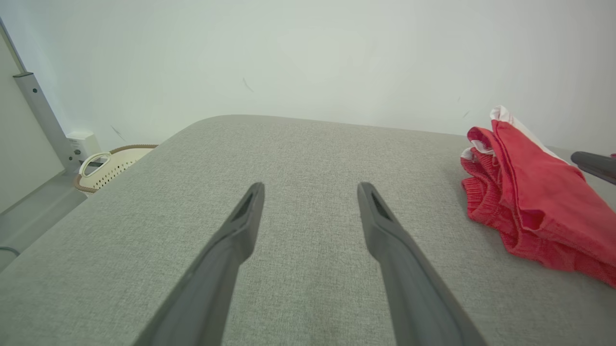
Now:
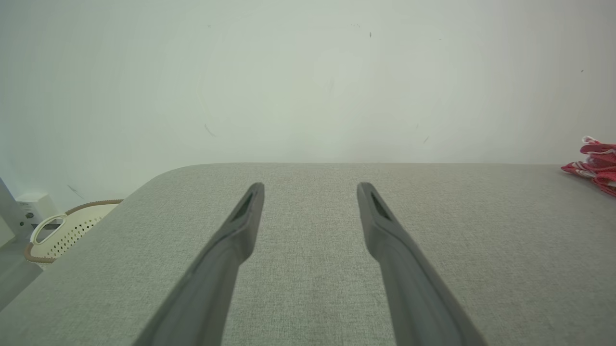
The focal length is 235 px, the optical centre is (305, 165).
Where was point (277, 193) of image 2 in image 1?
[307, 147]
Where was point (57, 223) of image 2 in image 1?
[101, 162]
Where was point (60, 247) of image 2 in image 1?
[104, 182]
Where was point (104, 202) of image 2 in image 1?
[143, 146]
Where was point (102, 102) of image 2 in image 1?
[147, 49]
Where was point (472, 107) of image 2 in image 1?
[516, 90]
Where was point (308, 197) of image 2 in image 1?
[336, 154]
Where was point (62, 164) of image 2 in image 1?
[107, 106]
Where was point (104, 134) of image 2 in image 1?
[147, 81]
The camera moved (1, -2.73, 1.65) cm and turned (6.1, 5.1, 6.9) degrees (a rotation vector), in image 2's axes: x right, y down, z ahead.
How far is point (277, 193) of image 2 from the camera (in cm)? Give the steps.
In image 1: (307, 147)
Lens distortion: small
Corrected for the turn = (307, 147) rotated by (-6.1, -5.1, -6.9) degrees = (285, 173)
Parallax in y = 173 - 193 = -20 px
Pixels from centre = 173 - 165 = 8 px
Depth = (focal length × move down - pixels from centre × move ahead) / parallax = (235 × (-2.73) - 8 × 1.65) / (-20) = (-641.55 - 13.2) / (-20) = -654.75 / (-20) = 32.7 cm
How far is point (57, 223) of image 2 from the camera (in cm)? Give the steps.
In image 1: (101, 162)
Lens distortion: too large to triangulate
Depth ≈ 60.5 cm
